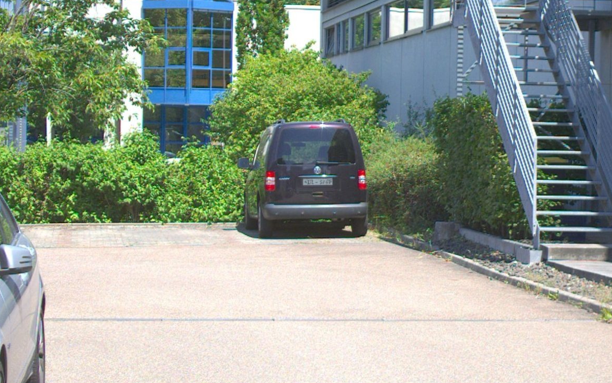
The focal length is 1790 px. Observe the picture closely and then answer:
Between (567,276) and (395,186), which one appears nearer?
(567,276)

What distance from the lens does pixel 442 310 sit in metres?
17.3

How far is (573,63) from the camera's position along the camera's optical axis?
963 inches

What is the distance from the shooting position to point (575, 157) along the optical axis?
26.7 m

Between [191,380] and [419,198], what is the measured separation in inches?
649

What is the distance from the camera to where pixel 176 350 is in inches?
539

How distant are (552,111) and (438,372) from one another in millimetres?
14599

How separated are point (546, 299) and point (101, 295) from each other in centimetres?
470

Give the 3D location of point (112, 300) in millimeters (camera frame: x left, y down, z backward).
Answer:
(1965, 1100, -18302)

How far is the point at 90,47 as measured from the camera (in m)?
34.9

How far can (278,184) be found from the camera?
92.2 feet

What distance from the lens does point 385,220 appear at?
103ft

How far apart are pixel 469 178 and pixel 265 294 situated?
7128mm

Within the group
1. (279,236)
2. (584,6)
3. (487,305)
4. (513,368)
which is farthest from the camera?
(279,236)

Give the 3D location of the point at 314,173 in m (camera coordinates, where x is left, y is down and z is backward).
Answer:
(-0.12, -0.28, -28.09)

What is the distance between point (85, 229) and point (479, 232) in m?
8.04

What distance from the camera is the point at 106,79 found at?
33944 mm

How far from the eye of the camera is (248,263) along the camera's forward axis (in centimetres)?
2388

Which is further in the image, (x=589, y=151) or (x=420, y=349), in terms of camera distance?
(x=589, y=151)

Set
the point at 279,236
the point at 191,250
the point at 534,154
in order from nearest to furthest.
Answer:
the point at 534,154
the point at 191,250
the point at 279,236

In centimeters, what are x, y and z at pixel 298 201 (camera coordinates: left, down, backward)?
(11, 16, -2809)

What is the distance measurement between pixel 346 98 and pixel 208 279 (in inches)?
737
